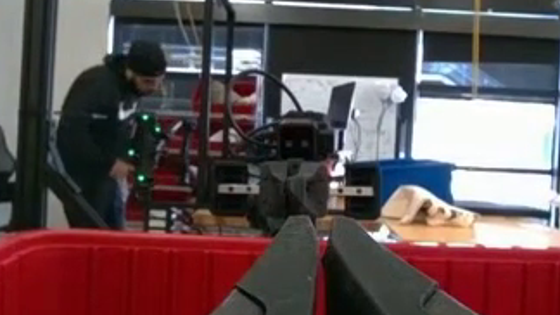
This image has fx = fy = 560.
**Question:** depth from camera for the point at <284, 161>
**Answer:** The depth is 57.7 centimetres.

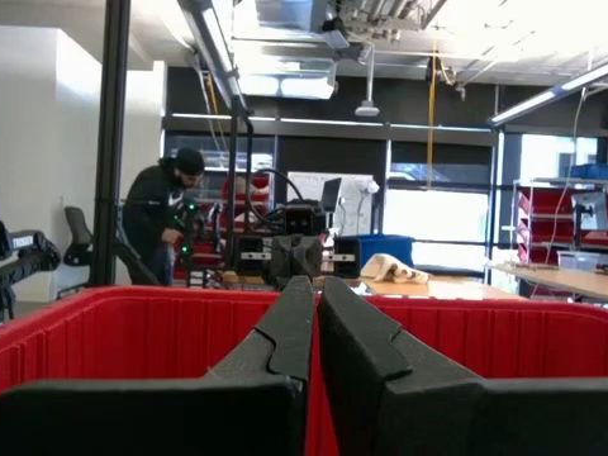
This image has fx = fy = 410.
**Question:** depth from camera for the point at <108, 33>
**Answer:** The depth is 74.0 centimetres.

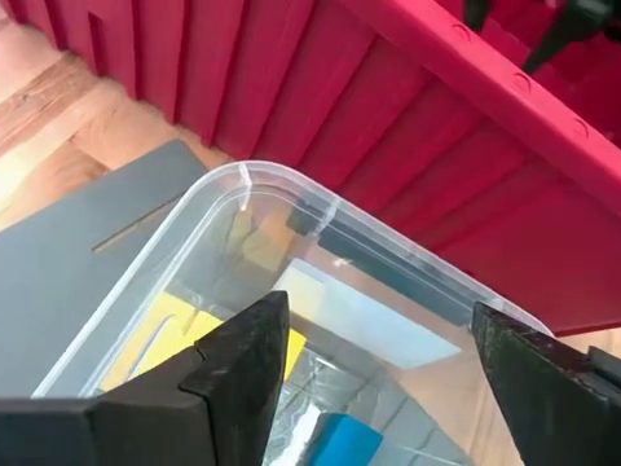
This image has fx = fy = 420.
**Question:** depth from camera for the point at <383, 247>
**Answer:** The depth is 17.8 centimetres.

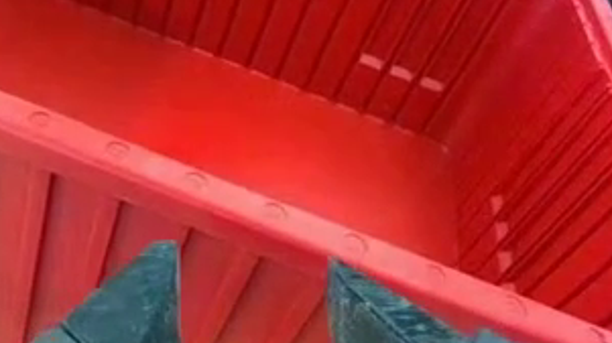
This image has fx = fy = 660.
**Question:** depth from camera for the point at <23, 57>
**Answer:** The depth is 53.3 centimetres.

